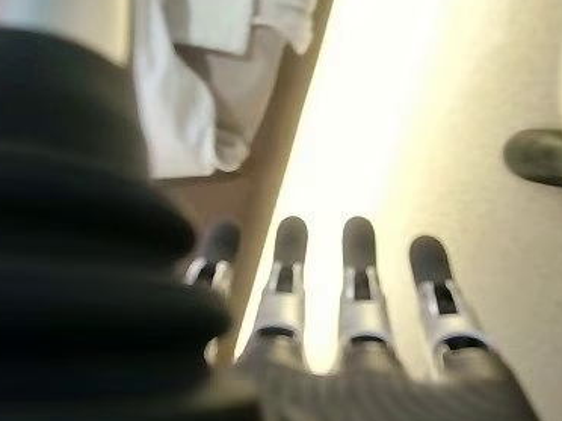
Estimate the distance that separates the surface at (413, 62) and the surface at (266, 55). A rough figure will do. approximately 26 centimetres
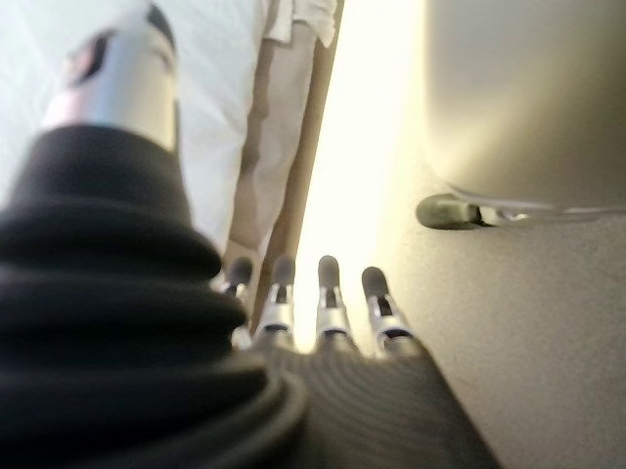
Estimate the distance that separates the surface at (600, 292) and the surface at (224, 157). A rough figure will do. approximately 66 centimetres
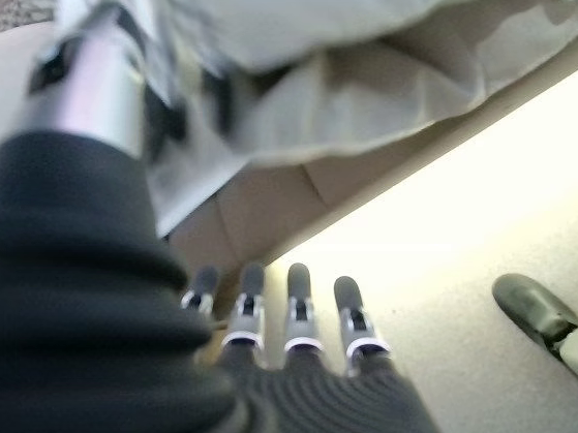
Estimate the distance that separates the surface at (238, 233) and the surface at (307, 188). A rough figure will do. approximately 16 centimetres
